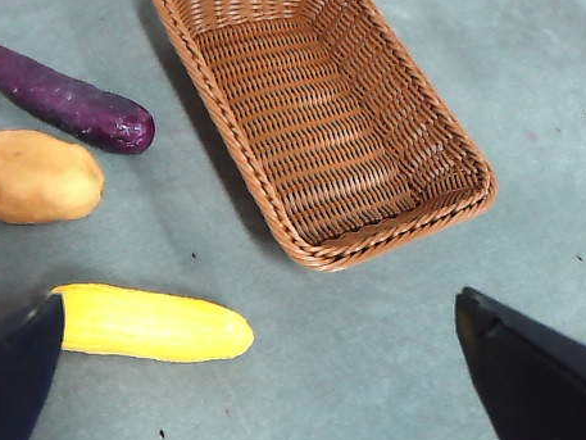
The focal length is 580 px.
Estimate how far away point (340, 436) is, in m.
0.387
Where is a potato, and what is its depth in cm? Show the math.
Pixel: (17, 175)
Opposite edges: (14, 221), (43, 134)
Size in the image = √((43 - 14)² + (221 - 134)²) = 92 px
Real size ≈ 6.0 cm
Depth = focal length · real size / size in the image = 580 · 6.0 / 92 = 37.8 cm
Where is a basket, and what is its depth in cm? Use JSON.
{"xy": [357, 162], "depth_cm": 50.2}
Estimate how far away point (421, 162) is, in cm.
49.8
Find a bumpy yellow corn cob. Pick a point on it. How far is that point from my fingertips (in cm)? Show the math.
Where the fingertips would meet: pixel (262, 309), depth ≈ 13.3 cm
Bumpy yellow corn cob: pixel (108, 318), depth ≈ 34.7 cm
Ahead = object depth - fingertip depth = 34.7 - 13.3 = 21.4 cm
Right of the fingertips ≈ -9.2 cm
Down from the fingertips ≈ 4.8 cm
Distance = √(ahead² + right² + down²) = √(21.4² + (-9.2)² + 4.8²) = 23.8 cm
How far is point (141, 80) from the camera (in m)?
0.502
